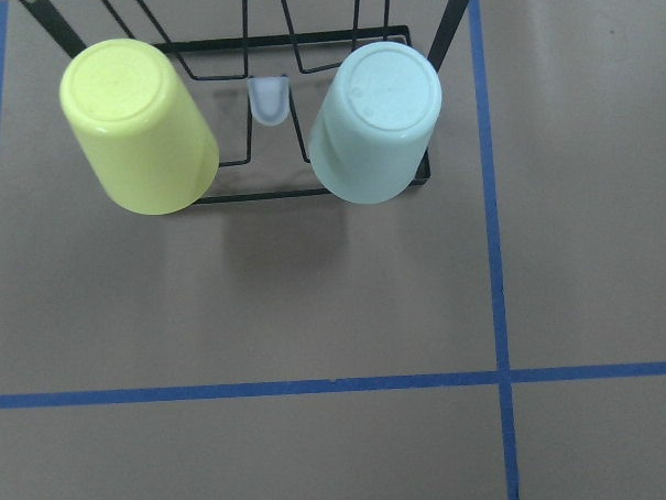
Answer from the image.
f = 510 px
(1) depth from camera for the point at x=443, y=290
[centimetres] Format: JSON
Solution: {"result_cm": 41.2}
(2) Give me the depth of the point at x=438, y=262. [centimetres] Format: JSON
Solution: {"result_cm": 41.5}
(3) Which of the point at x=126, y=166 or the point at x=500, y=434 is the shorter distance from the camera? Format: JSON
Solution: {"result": "point at x=126, y=166"}
